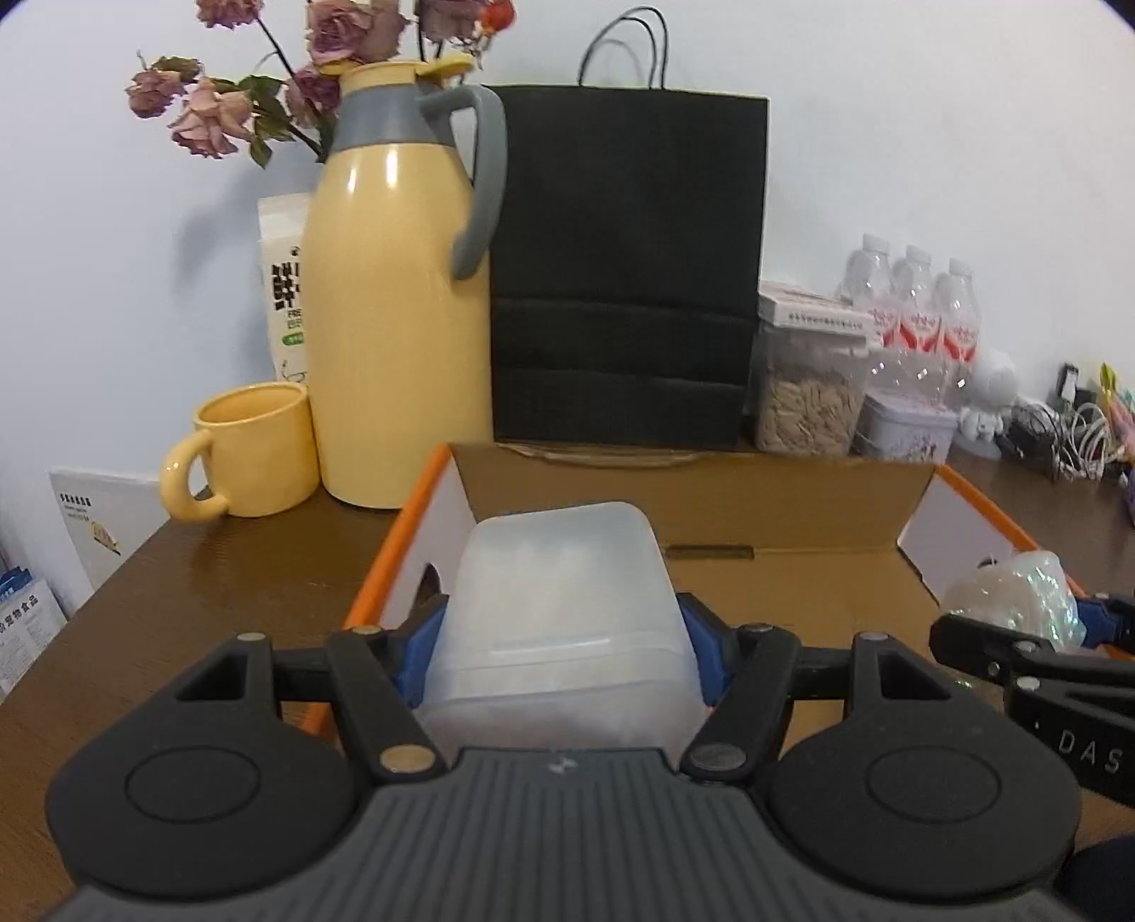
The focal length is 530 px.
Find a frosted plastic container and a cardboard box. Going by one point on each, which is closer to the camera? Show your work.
Frosted plastic container: pixel (561, 603), depth: about 12.4 cm
Cardboard box: pixel (781, 575), depth: about 30.4 cm
Compare the depths: 12.4 < 30.4
Answer: frosted plastic container
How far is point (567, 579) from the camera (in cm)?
13.3
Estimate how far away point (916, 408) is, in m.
0.444
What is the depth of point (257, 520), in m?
0.341
